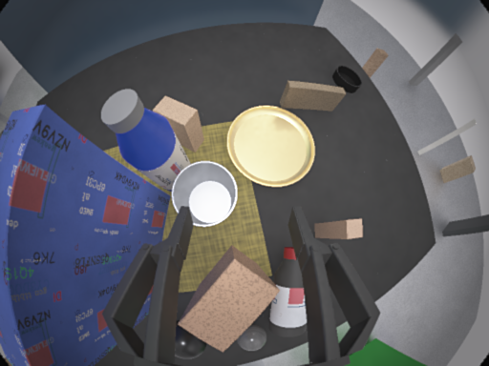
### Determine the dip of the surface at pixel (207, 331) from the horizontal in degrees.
0

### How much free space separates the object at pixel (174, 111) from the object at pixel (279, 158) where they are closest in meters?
0.03

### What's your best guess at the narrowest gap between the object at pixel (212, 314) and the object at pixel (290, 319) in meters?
0.02

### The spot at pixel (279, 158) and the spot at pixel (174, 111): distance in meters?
0.16

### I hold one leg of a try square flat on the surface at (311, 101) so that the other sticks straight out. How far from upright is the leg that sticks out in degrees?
90

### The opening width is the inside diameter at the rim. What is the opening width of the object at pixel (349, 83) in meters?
0.06

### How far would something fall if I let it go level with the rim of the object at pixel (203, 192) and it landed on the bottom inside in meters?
0.06

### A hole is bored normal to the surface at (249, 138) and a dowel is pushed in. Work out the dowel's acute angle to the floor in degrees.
90

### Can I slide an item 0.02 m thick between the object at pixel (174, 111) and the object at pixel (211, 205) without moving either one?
yes

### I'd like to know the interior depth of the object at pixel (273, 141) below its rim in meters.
0.01

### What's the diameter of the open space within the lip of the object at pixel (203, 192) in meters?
0.06

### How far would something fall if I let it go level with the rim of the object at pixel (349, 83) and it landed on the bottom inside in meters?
0.02

